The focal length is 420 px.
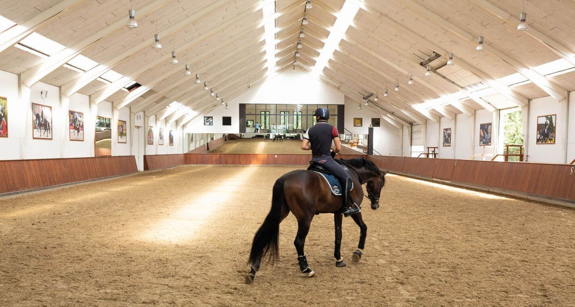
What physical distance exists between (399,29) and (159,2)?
10358 millimetres

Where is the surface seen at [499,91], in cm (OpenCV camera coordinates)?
(1008, -296, 1997)

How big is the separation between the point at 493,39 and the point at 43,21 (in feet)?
49.5

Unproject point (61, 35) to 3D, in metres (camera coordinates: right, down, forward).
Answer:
(-7.01, -3.67, 13.01)

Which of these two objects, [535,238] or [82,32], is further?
[82,32]

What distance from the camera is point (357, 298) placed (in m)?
3.88

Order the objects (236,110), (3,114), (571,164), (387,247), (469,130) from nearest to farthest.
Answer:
(387,247) → (571,164) → (3,114) → (469,130) → (236,110)

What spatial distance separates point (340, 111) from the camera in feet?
128

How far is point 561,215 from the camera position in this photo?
30.6 feet

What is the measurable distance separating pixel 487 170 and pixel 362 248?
11785mm

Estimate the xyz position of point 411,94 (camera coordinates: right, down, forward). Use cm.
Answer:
(846, -400, 2869)

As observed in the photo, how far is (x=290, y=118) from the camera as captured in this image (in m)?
39.1

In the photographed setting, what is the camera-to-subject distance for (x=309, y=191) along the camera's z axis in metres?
4.66

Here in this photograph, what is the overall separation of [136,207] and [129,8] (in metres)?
6.64

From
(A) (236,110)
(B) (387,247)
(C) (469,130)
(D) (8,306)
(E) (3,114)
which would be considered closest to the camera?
(D) (8,306)

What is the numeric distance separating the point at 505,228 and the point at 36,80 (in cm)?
1463

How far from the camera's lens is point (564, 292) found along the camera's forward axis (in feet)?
13.3

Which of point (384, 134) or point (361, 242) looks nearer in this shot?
point (361, 242)

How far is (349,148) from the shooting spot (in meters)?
39.5

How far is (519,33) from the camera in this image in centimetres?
1469

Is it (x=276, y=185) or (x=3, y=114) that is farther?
(x=3, y=114)

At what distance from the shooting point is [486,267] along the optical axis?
16.2ft

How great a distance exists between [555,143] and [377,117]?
22.6m
